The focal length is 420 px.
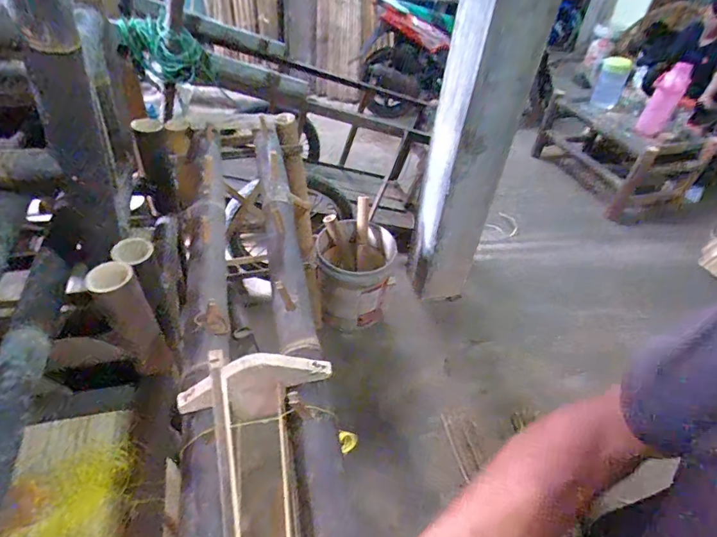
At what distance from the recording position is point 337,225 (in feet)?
5.371

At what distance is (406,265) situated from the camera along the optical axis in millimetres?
1920

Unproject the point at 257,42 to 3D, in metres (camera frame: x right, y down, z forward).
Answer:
(-0.430, -0.963, 1.772)

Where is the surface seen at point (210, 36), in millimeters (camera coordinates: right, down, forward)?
(-635, -991, 1778)

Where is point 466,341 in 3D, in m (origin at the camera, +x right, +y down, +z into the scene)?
(0.462, 0.311, 1.780)

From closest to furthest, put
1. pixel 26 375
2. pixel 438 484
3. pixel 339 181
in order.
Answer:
pixel 26 375 → pixel 438 484 → pixel 339 181

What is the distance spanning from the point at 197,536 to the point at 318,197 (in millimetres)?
1310

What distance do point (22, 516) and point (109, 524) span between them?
6.28 inches

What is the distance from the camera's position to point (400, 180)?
7.137 ft

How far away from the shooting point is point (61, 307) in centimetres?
94.7

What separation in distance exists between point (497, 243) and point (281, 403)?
1.895 meters

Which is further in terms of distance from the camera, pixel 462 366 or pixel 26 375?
pixel 462 366

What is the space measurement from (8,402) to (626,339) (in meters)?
1.874

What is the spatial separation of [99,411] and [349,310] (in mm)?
949

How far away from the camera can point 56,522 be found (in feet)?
2.424

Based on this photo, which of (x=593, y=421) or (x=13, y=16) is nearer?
(x=593, y=421)

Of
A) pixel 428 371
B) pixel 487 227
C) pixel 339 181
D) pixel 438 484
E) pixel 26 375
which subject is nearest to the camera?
pixel 26 375

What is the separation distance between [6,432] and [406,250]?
1.552 metres

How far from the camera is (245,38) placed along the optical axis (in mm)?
1756

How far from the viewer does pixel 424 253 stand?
1.828 metres

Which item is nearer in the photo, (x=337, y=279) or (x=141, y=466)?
(x=141, y=466)

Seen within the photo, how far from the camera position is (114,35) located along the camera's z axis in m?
1.212

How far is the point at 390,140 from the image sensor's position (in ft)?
8.500
